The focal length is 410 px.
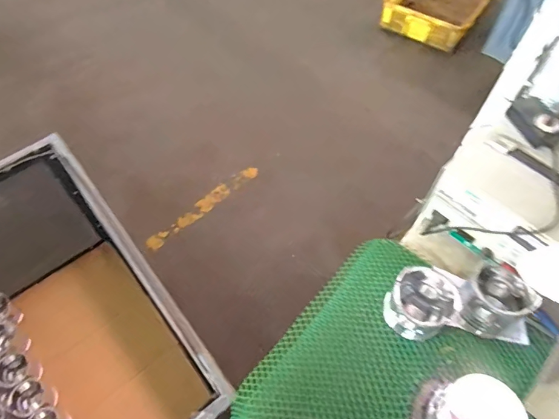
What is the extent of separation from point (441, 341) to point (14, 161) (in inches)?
37.44

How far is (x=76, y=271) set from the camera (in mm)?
1259

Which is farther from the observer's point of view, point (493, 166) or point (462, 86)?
point (462, 86)

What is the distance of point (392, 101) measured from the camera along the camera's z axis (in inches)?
78.28

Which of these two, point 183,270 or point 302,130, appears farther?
point 302,130

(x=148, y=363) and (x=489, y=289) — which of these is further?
(x=148, y=363)

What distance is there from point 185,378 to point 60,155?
0.66 metres

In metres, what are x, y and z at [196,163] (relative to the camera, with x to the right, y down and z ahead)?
(-0.381, -0.210, 1.873)

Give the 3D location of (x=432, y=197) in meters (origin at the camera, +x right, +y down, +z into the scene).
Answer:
(0.263, -0.022, 0.722)

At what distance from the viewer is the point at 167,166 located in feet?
6.12

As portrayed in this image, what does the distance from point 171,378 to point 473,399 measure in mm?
843

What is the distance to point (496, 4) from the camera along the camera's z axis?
191.4 centimetres

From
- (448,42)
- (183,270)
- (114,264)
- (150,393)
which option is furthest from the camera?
(448,42)

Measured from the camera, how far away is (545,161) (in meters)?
0.66

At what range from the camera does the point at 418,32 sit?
204.2 cm

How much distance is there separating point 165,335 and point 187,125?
3.882 feet

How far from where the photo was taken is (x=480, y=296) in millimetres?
626

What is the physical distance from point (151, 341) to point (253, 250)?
0.49 m

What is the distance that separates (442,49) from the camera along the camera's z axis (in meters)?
2.01

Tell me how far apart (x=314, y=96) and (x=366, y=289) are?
1.62 metres

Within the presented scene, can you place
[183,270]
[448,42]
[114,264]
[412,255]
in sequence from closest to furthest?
[412,255] → [114,264] → [183,270] → [448,42]

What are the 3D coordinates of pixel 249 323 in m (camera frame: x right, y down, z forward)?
(-0.107, 0.398, 1.435)

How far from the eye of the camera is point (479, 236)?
28.69 inches
